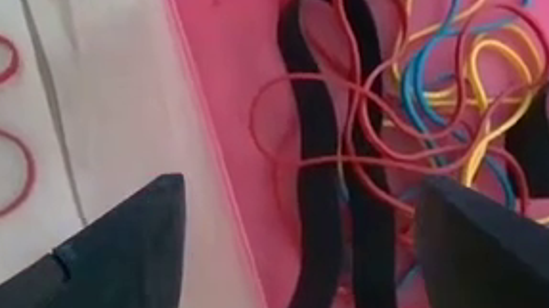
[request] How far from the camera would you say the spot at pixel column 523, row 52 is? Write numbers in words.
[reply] Twenty-six centimetres
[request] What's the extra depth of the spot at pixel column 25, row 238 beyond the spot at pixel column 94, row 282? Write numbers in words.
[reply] Fifteen centimetres
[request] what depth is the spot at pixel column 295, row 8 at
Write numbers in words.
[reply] Twenty-three centimetres
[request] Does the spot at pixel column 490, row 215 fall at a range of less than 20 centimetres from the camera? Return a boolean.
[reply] True
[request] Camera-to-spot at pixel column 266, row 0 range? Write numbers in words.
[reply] Twenty-four centimetres
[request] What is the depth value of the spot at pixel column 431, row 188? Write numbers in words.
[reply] Ten centimetres
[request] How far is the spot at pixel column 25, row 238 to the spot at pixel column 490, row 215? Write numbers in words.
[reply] Seventeen centimetres
